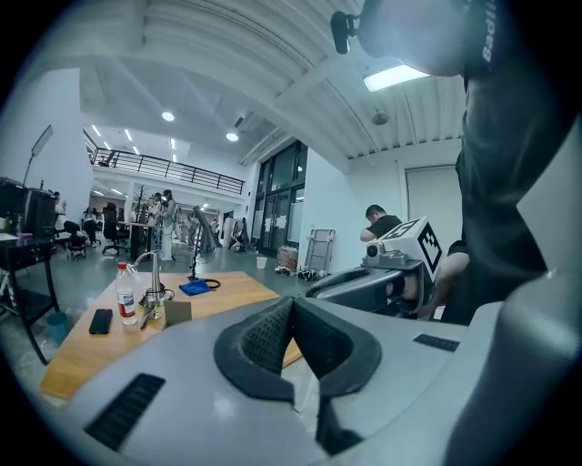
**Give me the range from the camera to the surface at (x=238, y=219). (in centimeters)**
616.6 centimeters

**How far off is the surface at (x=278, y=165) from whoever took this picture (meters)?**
5.183 meters

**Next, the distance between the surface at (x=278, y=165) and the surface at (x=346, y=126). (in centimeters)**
385.2 centimeters

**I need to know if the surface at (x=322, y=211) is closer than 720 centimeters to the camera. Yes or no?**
yes

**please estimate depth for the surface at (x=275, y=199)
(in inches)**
201.3 inches

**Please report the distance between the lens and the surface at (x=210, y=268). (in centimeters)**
269.9 centimeters

